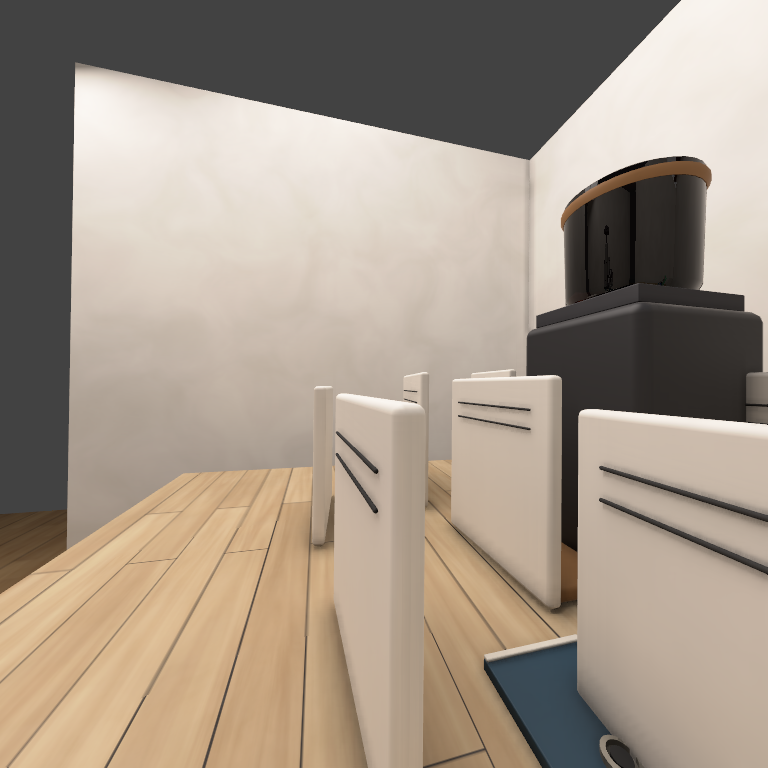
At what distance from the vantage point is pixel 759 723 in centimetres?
17.1

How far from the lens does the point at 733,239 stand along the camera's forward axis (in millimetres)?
954

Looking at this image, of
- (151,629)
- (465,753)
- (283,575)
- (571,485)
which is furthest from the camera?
(571,485)

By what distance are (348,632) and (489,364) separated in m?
1.69

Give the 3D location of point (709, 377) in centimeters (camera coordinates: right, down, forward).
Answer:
(51.7, -1.0, 46.0)

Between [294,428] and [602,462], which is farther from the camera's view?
[294,428]

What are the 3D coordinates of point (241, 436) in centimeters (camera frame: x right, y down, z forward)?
(-73.0, 26.9, 148.4)

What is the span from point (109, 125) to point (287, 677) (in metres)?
2.20

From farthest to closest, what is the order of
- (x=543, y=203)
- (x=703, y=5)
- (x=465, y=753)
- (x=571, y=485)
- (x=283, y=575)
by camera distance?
(x=543, y=203)
(x=703, y=5)
(x=571, y=485)
(x=283, y=575)
(x=465, y=753)

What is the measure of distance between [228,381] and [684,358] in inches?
63.73

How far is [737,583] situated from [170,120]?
2.27 metres

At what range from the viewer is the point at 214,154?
57.55 inches

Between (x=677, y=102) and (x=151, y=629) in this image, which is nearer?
(x=151, y=629)

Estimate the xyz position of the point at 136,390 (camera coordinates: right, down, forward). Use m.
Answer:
(-1.179, 0.031, 1.380)

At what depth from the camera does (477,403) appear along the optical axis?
579 millimetres

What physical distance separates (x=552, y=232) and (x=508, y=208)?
33.7cm

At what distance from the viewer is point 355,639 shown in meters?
0.29

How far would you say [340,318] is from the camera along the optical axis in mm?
1600

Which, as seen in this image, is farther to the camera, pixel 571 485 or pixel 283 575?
pixel 571 485

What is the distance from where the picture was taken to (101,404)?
134.9 centimetres

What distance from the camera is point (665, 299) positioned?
466mm

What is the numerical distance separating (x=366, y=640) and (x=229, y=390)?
145.9 centimetres

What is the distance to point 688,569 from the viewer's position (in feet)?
0.68
